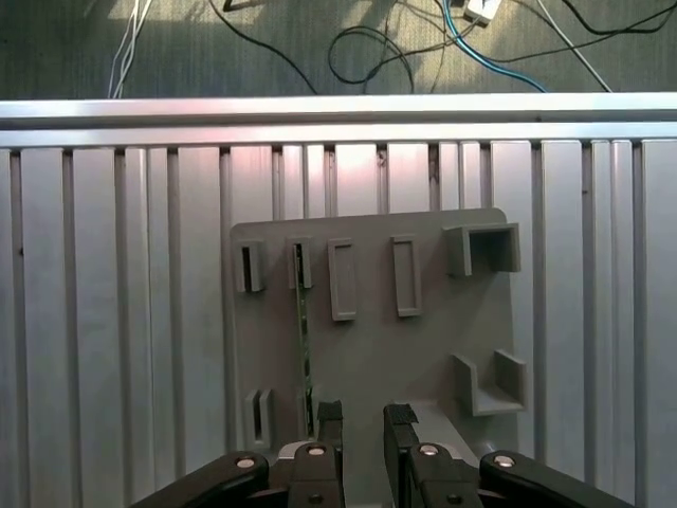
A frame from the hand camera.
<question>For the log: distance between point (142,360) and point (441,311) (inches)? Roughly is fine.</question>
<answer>9 inches or so.</answer>
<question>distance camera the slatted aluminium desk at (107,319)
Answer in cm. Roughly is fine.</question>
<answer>Around 32 centimetres.</answer>
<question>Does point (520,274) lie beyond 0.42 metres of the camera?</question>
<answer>no</answer>
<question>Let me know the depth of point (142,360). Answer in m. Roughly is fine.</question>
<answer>It's roughly 0.32 metres from the lens.</answer>
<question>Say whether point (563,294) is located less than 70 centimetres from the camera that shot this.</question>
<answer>yes</answer>
